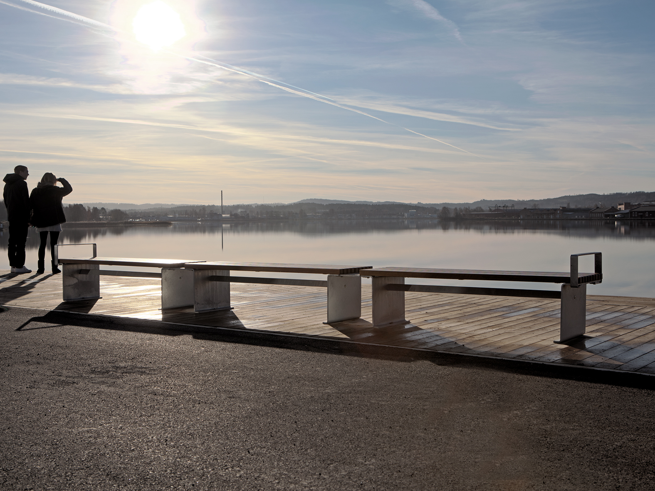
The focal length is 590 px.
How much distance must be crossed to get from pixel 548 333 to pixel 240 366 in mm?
2961

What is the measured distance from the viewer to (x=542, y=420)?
10.2 ft

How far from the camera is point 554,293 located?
5.10 m

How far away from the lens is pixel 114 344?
501 cm

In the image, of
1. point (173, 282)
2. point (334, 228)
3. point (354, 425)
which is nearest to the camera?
point (354, 425)

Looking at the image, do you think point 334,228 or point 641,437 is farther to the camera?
point 334,228

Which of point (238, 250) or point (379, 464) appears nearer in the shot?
point (379, 464)

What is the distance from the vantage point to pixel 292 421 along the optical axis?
3082 millimetres

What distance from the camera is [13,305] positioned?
7.28m

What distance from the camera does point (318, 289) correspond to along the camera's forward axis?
31.9 ft

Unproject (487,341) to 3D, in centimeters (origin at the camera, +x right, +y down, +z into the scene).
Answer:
(138, 83, 513)

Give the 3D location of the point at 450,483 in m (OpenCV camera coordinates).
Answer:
(0.49, 0.96, 2.38)

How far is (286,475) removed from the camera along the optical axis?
2.44m

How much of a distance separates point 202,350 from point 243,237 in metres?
48.3

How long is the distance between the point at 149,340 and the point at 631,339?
421 cm

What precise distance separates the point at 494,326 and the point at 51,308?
5.17m

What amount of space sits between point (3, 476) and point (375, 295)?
3877mm

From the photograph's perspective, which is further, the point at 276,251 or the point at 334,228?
the point at 334,228

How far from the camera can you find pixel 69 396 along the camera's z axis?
11.6 ft

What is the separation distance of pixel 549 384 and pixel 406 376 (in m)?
0.91

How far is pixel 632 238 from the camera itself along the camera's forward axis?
50.7 metres

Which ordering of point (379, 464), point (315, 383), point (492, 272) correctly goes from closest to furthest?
point (379, 464)
point (315, 383)
point (492, 272)

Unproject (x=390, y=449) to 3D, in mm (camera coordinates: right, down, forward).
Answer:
(289, 943, 2718)
